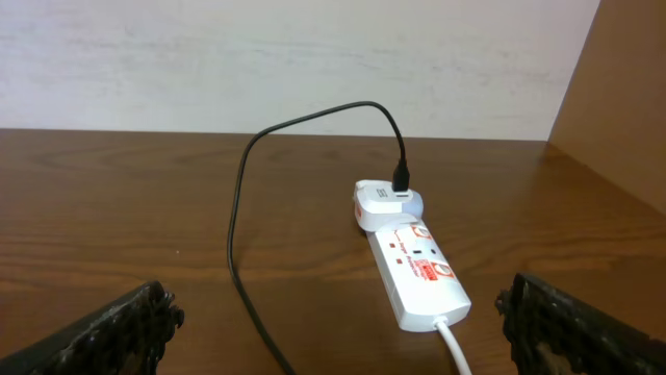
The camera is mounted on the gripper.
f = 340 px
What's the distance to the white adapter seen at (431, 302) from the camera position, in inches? The white adapter seen at (431, 302) sits about 11 in away.
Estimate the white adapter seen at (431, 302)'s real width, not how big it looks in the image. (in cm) Roughly 6 cm.
